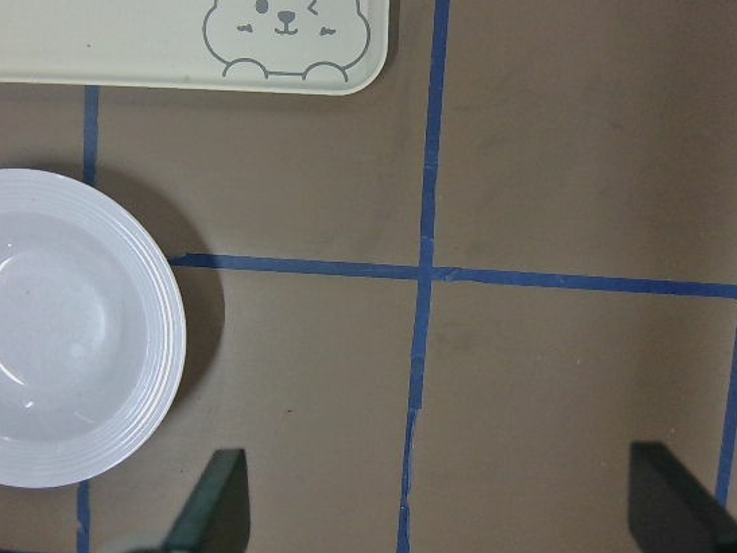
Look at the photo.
The TCP must translate sideways to align with the white round plate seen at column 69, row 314, by 24.4 centimetres left.
Measured along the approach axis, the fingertips are short of the white round plate by 29.0 centimetres.
